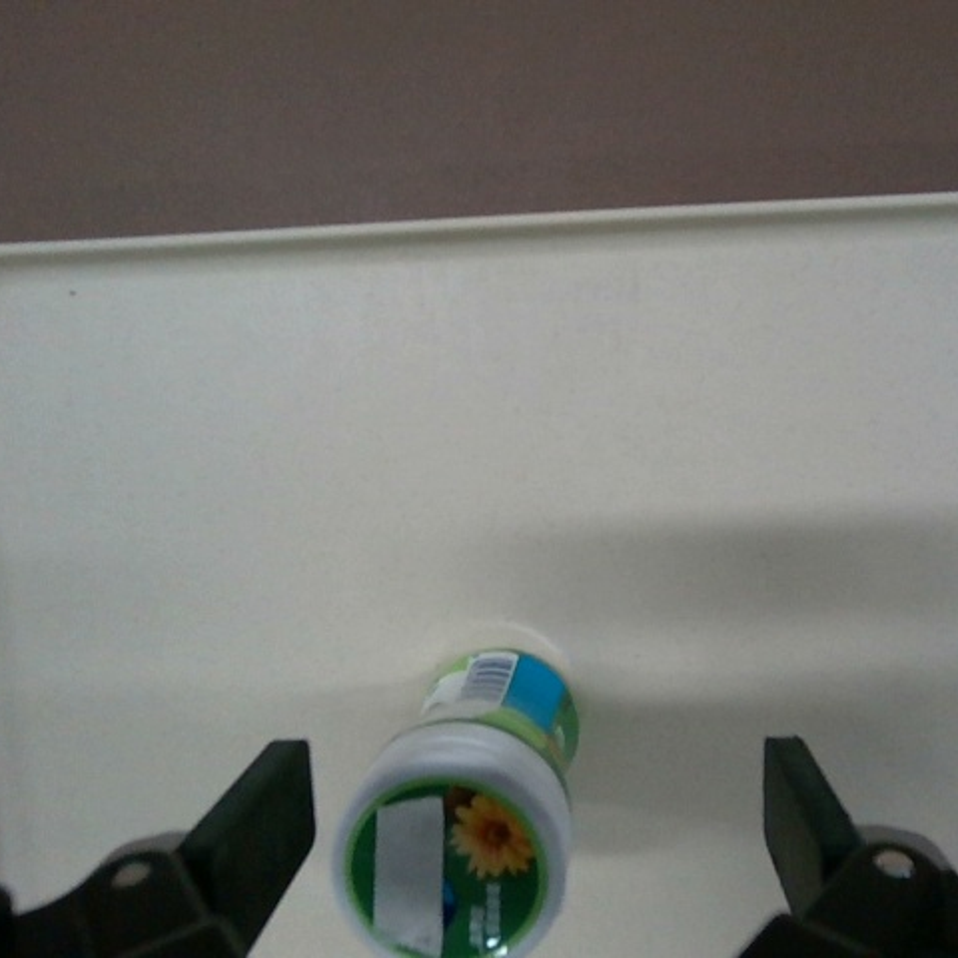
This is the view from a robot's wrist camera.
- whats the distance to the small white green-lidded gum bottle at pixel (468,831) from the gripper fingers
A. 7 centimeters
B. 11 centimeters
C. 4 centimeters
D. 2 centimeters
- C. 4 centimeters
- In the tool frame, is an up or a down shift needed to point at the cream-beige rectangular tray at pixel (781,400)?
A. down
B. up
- B. up
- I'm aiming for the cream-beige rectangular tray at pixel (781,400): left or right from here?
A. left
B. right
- B. right
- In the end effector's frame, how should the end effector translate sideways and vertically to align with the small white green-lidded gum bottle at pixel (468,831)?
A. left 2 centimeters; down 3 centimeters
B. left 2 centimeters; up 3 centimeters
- A. left 2 centimeters; down 3 centimeters
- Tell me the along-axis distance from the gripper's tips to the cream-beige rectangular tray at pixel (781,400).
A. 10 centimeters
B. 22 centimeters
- A. 10 centimeters
